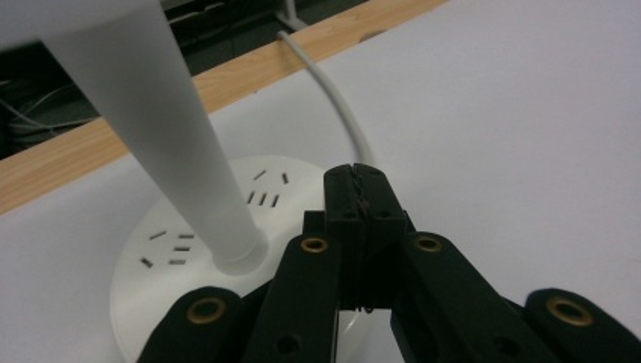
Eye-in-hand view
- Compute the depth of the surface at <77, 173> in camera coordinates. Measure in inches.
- 10.1 inches
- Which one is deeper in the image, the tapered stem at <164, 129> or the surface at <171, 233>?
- the surface at <171, 233>
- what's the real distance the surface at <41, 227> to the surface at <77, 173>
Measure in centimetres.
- 6.6 centimetres
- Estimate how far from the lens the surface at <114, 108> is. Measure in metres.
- 0.074 metres
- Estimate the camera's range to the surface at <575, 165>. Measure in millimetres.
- 192 millimetres
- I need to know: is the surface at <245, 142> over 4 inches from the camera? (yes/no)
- yes
